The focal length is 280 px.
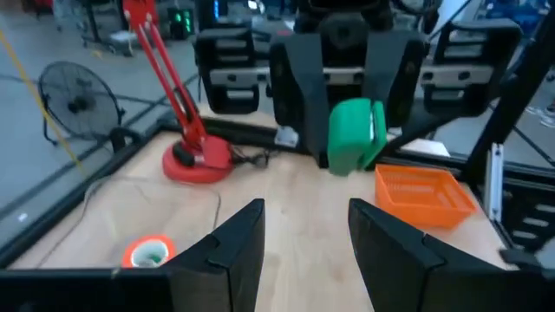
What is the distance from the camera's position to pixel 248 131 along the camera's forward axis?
2.287 ft

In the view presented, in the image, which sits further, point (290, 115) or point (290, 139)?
point (290, 139)

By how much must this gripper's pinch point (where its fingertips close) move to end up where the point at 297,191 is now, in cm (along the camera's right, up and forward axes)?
(2.5, -4.5, 44.0)

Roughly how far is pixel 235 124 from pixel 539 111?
4353 millimetres

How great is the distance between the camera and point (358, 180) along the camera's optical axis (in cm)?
59.8

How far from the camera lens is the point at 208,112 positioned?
2.547 feet

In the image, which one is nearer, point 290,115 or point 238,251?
point 238,251

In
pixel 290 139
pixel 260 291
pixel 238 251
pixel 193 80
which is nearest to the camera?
pixel 238 251

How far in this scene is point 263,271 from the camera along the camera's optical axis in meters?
0.398

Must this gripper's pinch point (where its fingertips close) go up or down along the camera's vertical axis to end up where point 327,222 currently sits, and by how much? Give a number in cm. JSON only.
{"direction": "down", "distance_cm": 9.1}

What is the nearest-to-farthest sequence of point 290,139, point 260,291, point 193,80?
point 260,291
point 290,139
point 193,80

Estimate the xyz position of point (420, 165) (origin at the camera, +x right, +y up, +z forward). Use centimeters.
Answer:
(32.2, -1.6, 64.2)

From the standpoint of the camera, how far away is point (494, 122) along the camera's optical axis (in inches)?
21.64

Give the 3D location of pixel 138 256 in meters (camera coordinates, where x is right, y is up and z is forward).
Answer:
(-0.172, -0.119, 0.340)

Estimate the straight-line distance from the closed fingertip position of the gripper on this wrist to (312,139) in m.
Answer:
0.037

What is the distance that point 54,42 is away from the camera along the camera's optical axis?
4.173 metres

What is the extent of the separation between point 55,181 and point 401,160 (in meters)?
2.046

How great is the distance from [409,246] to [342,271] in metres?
0.375

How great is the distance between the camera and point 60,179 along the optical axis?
70.26 inches

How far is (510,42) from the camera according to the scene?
0.501ft

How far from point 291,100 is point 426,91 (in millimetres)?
93

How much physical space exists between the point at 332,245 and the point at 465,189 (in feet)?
1.188

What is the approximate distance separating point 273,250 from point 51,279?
41.3 cm

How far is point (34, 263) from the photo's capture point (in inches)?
14.82

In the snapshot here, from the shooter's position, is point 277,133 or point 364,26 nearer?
point 364,26

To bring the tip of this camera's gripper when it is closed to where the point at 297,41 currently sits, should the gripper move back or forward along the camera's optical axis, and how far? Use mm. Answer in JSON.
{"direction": "forward", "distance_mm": 45}

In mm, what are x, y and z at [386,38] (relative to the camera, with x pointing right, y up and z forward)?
(57, 64, 149)
